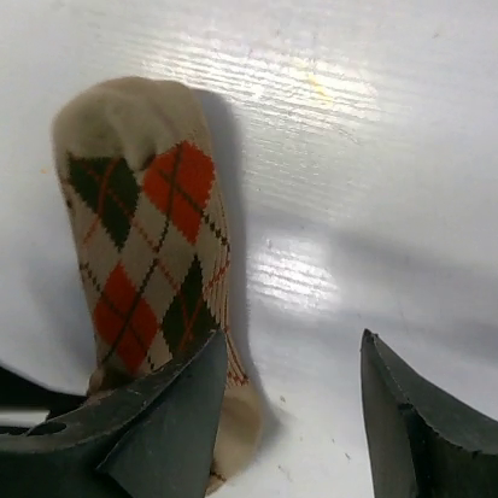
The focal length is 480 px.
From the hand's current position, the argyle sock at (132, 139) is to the left.
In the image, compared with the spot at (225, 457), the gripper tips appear higher.
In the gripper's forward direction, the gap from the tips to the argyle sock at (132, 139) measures 8.7 cm.
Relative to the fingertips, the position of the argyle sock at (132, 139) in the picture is higher.
